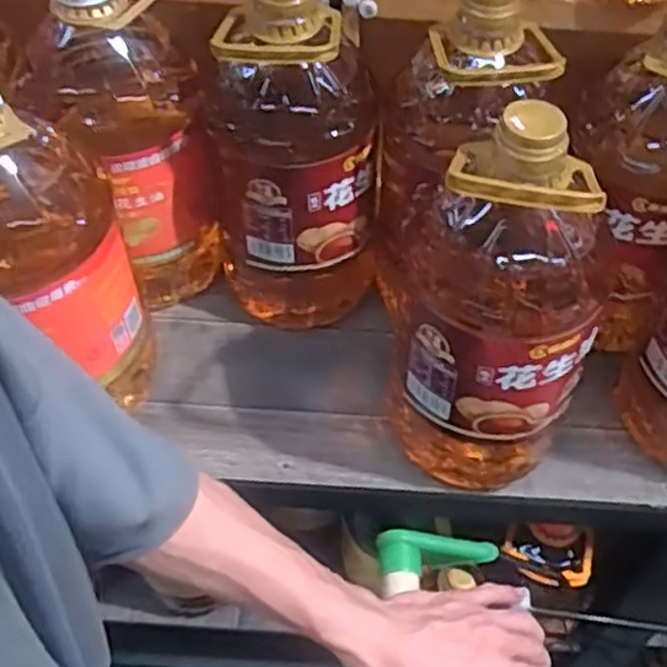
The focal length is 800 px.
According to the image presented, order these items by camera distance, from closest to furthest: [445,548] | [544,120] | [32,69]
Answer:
[544,120], [445,548], [32,69]

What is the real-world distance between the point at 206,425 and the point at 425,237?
309mm

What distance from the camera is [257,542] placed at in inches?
19.78

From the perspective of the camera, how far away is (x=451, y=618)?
560 millimetres

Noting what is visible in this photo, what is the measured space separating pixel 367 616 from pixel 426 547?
0.318 feet

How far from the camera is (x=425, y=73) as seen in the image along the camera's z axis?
24.97 inches

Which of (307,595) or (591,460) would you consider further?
(591,460)

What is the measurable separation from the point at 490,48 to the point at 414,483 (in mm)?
374

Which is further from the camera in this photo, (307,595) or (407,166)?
(407,166)

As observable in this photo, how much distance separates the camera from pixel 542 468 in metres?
0.719

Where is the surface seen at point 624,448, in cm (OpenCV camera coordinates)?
(27.1, 10.6, 74.0)

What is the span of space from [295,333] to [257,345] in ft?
0.130

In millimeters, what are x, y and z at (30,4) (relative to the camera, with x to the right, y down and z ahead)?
(-271, -296, 707)

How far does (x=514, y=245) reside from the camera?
54.9cm

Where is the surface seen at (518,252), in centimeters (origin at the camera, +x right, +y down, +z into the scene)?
(13.2, -5.8, 55.5)

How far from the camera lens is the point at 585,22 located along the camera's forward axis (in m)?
0.681

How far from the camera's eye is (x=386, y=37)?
27.41 inches

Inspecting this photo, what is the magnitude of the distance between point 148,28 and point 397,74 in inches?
8.82

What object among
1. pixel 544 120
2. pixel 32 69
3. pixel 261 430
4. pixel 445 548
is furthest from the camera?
pixel 261 430

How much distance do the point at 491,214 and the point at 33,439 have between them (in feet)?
1.149

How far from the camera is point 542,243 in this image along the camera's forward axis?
554 mm

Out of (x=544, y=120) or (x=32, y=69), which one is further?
(x=32, y=69)

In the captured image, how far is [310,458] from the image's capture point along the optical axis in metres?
0.738
